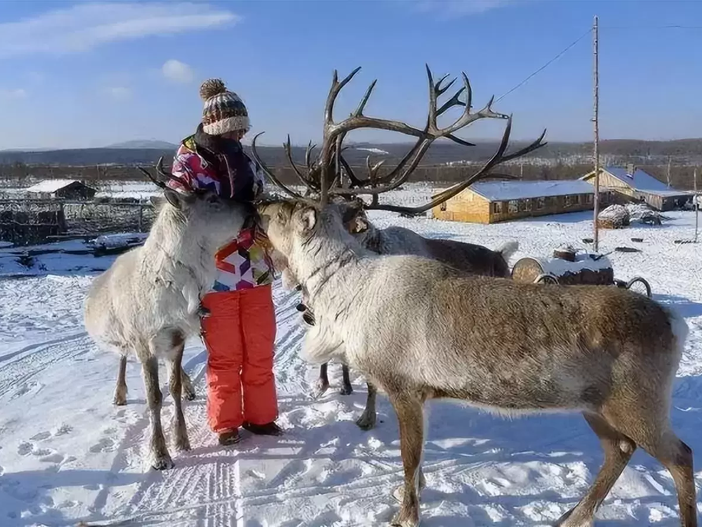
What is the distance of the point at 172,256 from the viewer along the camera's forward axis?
4616mm

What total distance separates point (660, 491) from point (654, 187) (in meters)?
52.2

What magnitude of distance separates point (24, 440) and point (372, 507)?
3003mm

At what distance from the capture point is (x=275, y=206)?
445cm

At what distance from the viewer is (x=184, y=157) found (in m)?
4.72

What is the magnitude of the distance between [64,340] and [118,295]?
414cm

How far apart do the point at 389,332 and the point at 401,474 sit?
1358 millimetres

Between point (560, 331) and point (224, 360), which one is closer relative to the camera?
point (560, 331)

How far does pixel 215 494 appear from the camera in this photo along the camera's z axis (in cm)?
420

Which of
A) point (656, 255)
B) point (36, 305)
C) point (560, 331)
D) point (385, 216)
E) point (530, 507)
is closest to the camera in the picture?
point (560, 331)

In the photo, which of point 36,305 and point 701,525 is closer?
point 701,525

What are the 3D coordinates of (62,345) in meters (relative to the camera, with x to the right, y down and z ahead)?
(-3.98, 1.12, 8.09)

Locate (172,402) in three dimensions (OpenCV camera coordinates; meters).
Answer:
(-1.76, 1.37, 5.84)

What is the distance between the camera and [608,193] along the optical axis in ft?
157

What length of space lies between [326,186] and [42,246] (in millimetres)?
18469

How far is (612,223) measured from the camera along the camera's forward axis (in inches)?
1364

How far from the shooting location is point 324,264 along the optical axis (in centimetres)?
422

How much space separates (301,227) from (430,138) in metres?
1.44

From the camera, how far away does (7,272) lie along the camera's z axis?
1563 cm

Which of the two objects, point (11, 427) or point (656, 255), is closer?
point (11, 427)

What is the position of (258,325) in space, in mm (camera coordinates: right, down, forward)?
(-784, 528, 5031)

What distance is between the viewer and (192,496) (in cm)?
418

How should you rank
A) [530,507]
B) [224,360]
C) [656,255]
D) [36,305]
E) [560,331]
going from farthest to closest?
[656,255] → [36,305] → [224,360] → [530,507] → [560,331]
